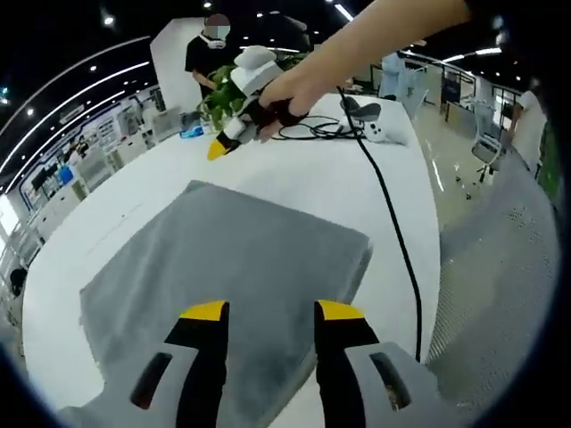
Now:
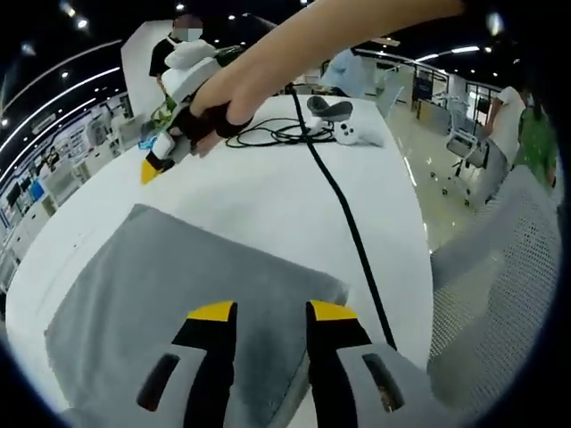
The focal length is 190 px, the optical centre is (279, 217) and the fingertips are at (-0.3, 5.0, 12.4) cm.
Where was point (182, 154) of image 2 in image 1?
[248, 137]
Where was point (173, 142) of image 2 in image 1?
[244, 125]
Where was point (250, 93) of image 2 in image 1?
[310, 90]
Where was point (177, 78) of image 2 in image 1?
[246, 76]
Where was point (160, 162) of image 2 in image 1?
[229, 142]
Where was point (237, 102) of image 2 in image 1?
[299, 98]
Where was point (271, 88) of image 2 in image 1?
[329, 86]
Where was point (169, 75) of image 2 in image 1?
[237, 73]
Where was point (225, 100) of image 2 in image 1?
[289, 95]
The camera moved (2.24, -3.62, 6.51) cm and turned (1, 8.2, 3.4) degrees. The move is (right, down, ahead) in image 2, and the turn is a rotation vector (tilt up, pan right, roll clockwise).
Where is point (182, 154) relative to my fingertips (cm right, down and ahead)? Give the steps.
Match in image 1: (248, 137)
Lens distortion: too large to triangulate
Depth by eye ~ 21.1 cm
Right of the camera ~ -12.4 cm
Down from the camera ~ -8.0 cm
From the fingertips = (right, down, depth) - fingertips = (-12.4, -8.0, 21.1) - (-0.3, 5.0, 12.4) = (-12.1, -13.0, 8.7) cm
Between the fingers? no
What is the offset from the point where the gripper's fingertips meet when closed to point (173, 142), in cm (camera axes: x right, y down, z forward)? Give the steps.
Match in image 1: (244, 125)
Lens distortion: too large to triangulate
Depth by eye ~ 18.3 cm
Right of the camera ~ -12.3 cm
Down from the camera ~ -8.7 cm
From the fingertips = (right, down, depth) - fingertips = (-12.3, -8.7, 18.3) - (-0.3, 5.0, 12.4) = (-12.0, -13.7, 5.9) cm
Between the fingers? no
